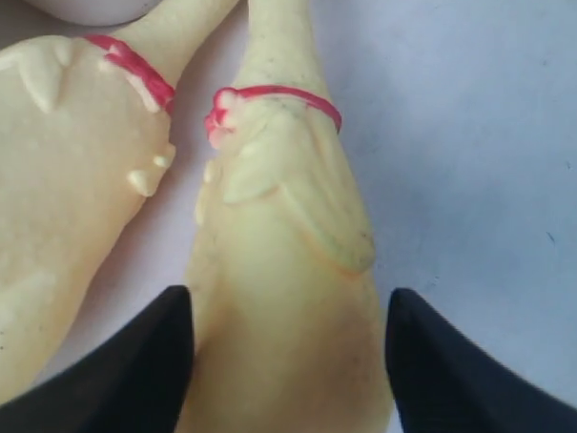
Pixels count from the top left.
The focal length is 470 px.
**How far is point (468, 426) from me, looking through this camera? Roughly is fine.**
About 0.07 m

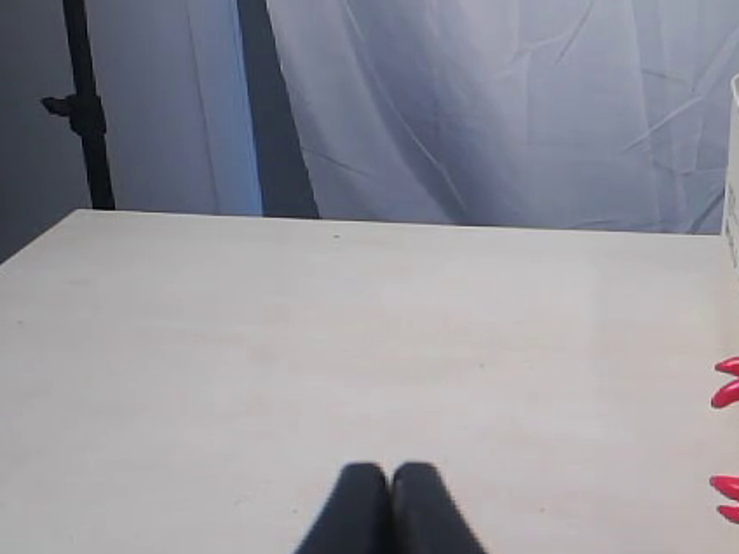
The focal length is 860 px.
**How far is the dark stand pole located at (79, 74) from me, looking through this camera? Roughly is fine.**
About 0.82 m

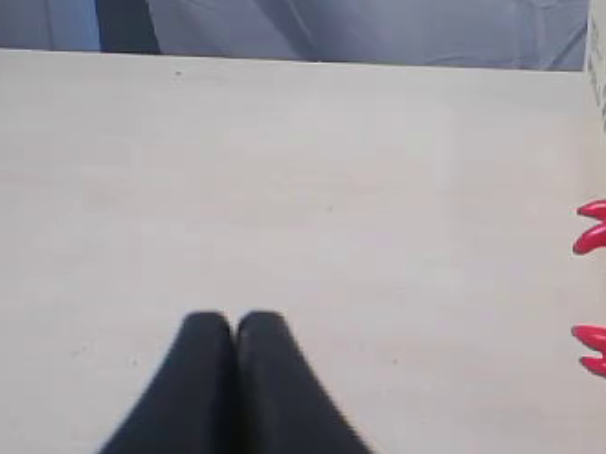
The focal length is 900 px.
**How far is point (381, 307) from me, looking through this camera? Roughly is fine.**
About 0.45 m

